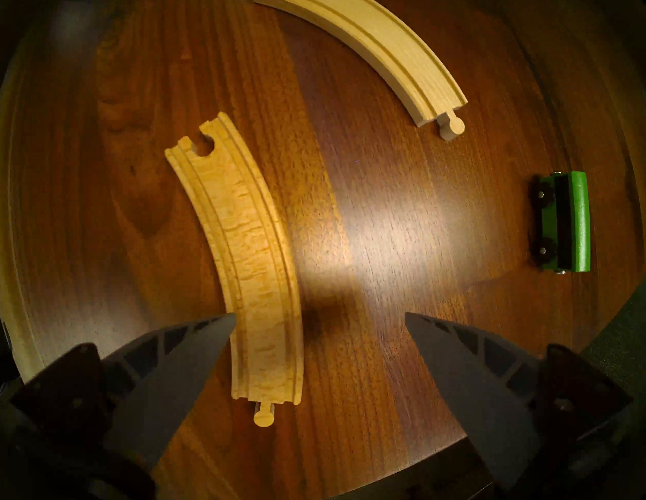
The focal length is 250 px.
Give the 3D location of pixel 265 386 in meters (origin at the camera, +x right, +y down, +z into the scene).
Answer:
(-0.032, 0.076, 0.134)

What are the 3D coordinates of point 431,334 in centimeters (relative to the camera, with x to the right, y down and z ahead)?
(4.1, 3.2, 9.1)

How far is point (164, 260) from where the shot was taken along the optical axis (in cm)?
13.5

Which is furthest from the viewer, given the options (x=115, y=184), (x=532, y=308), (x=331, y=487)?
(x=532, y=308)

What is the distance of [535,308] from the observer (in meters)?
0.179

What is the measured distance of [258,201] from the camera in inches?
5.24

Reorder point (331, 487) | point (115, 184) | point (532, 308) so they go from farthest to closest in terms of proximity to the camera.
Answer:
point (532, 308) > point (331, 487) > point (115, 184)

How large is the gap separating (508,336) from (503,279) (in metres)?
0.047

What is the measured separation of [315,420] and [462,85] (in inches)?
10.06

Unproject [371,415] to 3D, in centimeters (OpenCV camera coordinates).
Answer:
(3.3, 11.1, 15.8)

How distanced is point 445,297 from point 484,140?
116 millimetres

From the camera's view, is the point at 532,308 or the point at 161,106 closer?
the point at 161,106

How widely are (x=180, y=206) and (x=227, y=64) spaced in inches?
3.62

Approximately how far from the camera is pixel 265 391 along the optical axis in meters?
0.134

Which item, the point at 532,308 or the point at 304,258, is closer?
the point at 304,258

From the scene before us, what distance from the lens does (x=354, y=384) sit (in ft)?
0.511

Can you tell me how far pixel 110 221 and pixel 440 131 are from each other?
0.704ft

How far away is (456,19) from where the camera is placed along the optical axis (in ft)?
0.532

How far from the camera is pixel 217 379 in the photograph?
0.142 metres

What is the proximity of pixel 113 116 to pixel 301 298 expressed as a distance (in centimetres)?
16.1

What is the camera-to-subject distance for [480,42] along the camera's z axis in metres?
0.166

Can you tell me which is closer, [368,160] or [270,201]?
[270,201]

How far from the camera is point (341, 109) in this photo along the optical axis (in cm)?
15.0
